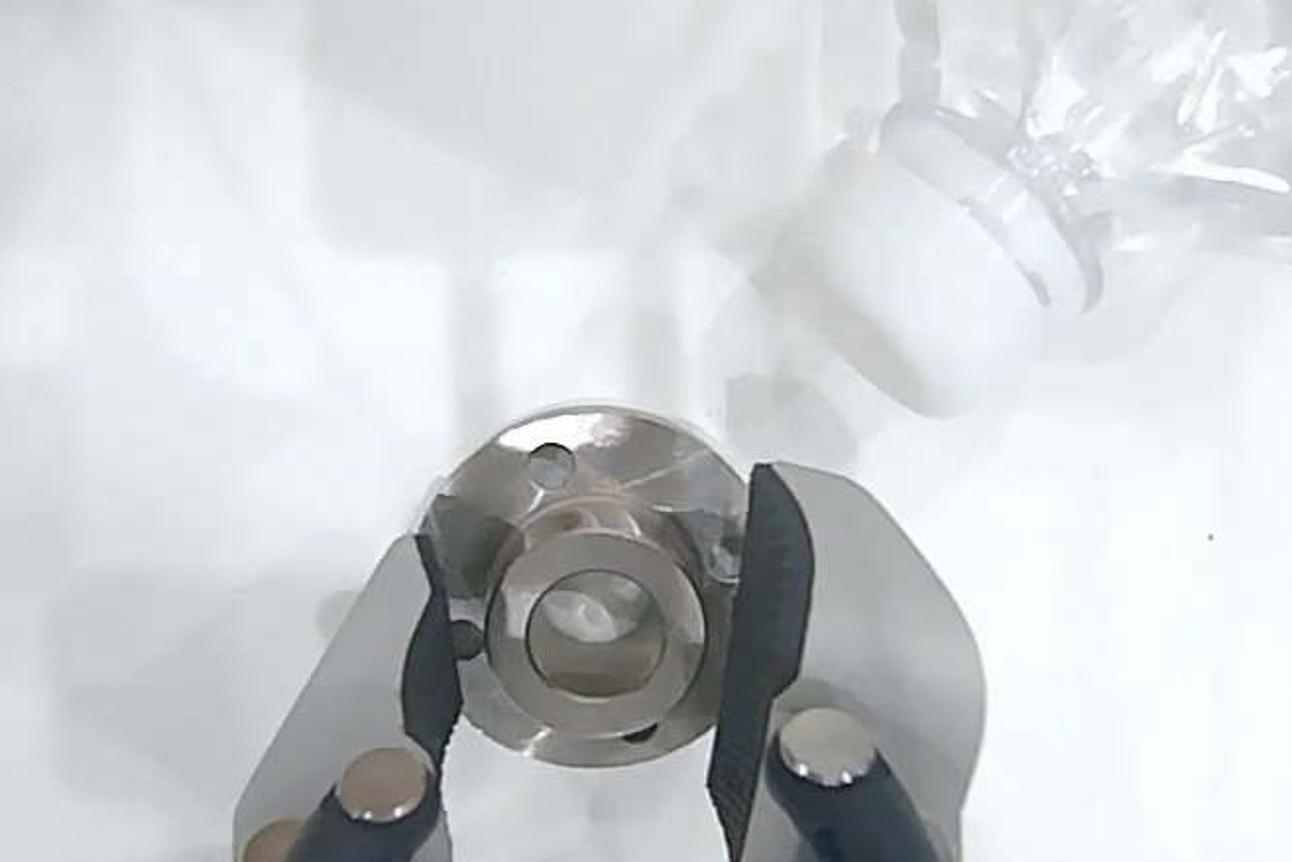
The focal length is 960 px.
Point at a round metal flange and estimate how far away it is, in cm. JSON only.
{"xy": [590, 536], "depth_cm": 11.7}
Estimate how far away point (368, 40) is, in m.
0.131
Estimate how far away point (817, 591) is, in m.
0.101
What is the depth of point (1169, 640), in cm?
15.5
